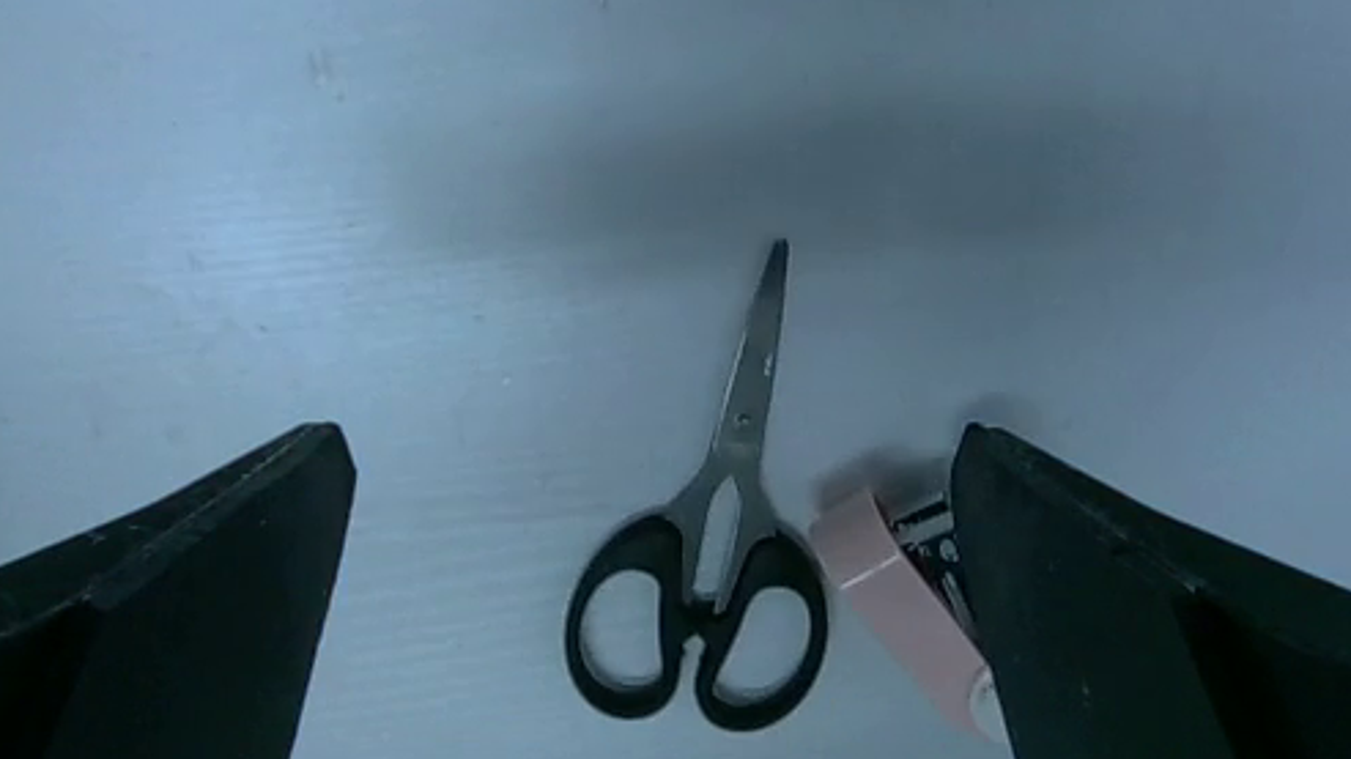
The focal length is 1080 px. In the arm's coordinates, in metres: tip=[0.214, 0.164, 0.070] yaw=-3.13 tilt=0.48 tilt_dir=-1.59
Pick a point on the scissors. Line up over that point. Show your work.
Scissors: pixel (659, 543)
Where the gripper would land: (645, 274)
Gap right in the image ≈ 0.002 m
Gap up in the image ≈ -0.061 m
Image right, in the arm's axes = (cos(yaw), sin(yaw)) = (cos(-3.13), sin(-3.13)) = (-1.000, -0.012)
Image up, in the arm's axes = (-sin(yaw), cos(yaw)) = (0.012, -1.000)
Move = gap right · image right + gap up · image up = 0.002 · (-1.000, -0.012) + (-0.061) · (0.012, -1.000) = (-0.003, 0.061) m
Target = tip + move = (0.214, 0.164) + (-0.003, 0.061) = (0.211, 0.225) m
Distance to move = √((-0.003)² + 0.061²) = 0.061 m
Lined up before moving (within 0.02 m)? 0.061 ≥ 0.02, so no
